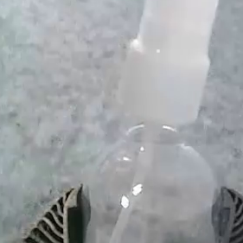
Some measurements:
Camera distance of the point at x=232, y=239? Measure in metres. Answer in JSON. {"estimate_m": 0.098}
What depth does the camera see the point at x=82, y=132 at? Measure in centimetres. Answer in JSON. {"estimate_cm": 30.5}
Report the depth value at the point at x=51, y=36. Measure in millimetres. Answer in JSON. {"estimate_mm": 384}
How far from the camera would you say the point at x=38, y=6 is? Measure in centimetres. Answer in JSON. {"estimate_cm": 41.9}
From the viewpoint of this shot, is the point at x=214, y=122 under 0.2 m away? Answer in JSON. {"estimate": false}
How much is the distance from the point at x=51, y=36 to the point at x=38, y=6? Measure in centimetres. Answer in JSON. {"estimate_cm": 5.5}
